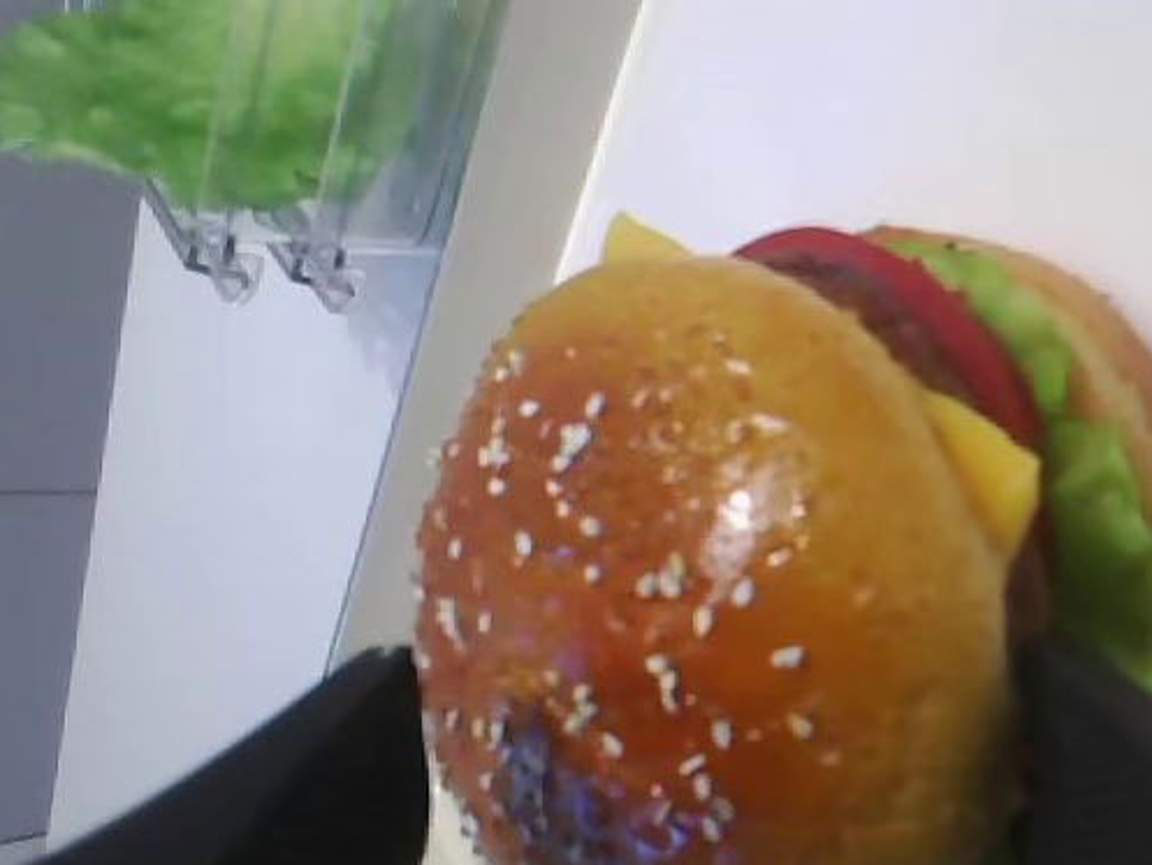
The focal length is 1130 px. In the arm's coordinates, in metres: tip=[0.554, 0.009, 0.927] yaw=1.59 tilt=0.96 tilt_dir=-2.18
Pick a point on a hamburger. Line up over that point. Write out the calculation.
Hamburger: at (654, 604)
Where the gripper would land: (712, 766)
Offset right in the picture ≈ 0.016 m, after correcting for the viewing angle (in raw pixels, the point is left of the landing spot)
Offset up in the picture ≈ 0.016 m
Picture right, in the arm's axes = (cos(yaw), sin(yaw)) = (cos(1.59), sin(1.59)) = (-0.019, 1.000)
Picture up, in the arm's axes = (-sin(yaw), cos(yaw)) = (-1.000, -0.019)
Move = offset right × picture right + offset up × picture up = 0.016 × (-0.019, 1.000) + 0.016 × (-1.000, -0.019) = (-0.016, 0.016) m
New position = tip + move = (0.554, 0.009) + (-0.016, 0.016) = (0.538, 0.025) m
Length of the move = √((-0.016)² + 0.016²) = 0.023 m
Lined up to begin with (within 0.02 m)? 0.023 ≥ 0.02, so no
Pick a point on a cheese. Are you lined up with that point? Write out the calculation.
Cheese: at (990, 464)
Where the gripper would land: (712, 766)
Offset right in the picture ≈ 0.030 m
Offset up in the picture ≈ 0.029 m
Picture right, in the arm's axes = (cos(yaw), sin(yaw)) = (cos(1.59), sin(1.59)) = (-0.019, 1.000)
Picture up, in the arm's axes = (-sin(yaw), cos(yaw)) = (-1.000, -0.019)
Move = offset right × picture right + offset up × picture up = 0.030 × (-0.019, 1.000) + 0.029 × (-1.000, -0.019) = (-0.030, 0.029) m
New position = tip + move = (0.554, 0.009) + (-0.030, 0.029) = (0.524, 0.038) m
Length of the move = √((-0.030)² + 0.029²) = 0.042 m
Lined up (within 0.02 m)? 0.042 ≥ 0.02, so no
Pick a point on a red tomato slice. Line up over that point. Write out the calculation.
Red tomato slice: at (916, 291)
Where the gripper would land: (712, 766)
Offset right in the picture ≈ 0.010 m
Offset up in the picture ≈ 0.055 m
Picture right, in the arm's axes = (cos(yaw), sin(yaw)) = (cos(1.59), sin(1.59)) = (-0.019, 1.000)
Picture up, in the arm's axes = (-sin(yaw), cos(yaw)) = (-1.000, -0.019)
Move = offset right × picture right + offset up × picture up = 0.010 × (-0.019, 1.000) + 0.055 × (-1.000, -0.019) = (-0.055, 0.009) m
New position = tip + move = (0.554, 0.009) + (-0.055, 0.009) = (0.499, 0.018) m
Length of the move = √((-0.055)² + 0.009²) = 0.056 m
Lined up to begin with (within 0.02 m)? 0.056 ≥ 0.02, so no
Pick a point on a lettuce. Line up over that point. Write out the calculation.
Lettuce: at (1118, 580)
Where the gripper would land: (712, 766)
Offset right in the picture ≈ 0.024 m
Offset up in the picture ≈ 0.020 m
Picture right, in the arm's axes = (cos(yaw), sin(yaw)) = (cos(1.59), sin(1.59)) = (-0.019, 1.000)
Picture up, in the arm's axes = (-sin(yaw), cos(yaw)) = (-1.000, -0.019)
Move = offset right × picture right + offset up × picture up = 0.024 × (-0.019, 1.000) + 0.020 × (-1.000, -0.019) = (-0.020, 0.024) m
New position = tip + move = (0.554, 0.009) + (-0.020, 0.024) = (0.534, 0.033) m
Length of the move = √((-0.020)² + 0.024²) = 0.031 m
Lined up to begin with (within 0.02 m)? 0.031 ≥ 0.02, so no
